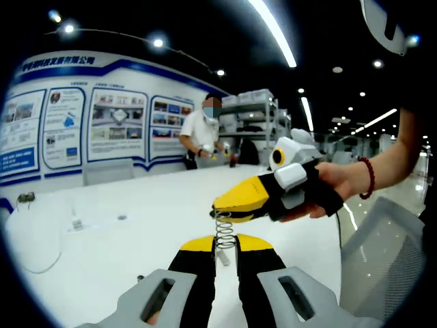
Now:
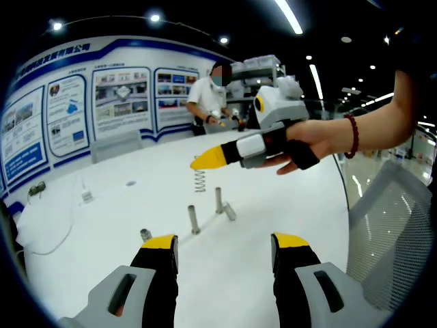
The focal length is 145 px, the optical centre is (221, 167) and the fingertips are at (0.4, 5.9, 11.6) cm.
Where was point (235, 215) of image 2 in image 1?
[228, 261]
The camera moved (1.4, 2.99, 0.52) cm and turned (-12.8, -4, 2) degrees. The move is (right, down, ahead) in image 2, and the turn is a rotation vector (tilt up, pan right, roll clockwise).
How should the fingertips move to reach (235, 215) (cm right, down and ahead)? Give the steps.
Match in image 1: (228, 261)
Lens distortion: too large to triangulate
Depth ≈ 27.6 cm
Right of the camera ≈ 2.6 cm
Down from the camera ≈ 9.6 cm
Offset = (right, down, depth) − fingertips = (2.6, 9.6, 27.6) − (0.4, 5.9, 11.6) = (2.2, 3.7, 16.0) cm
Between the fingers? no
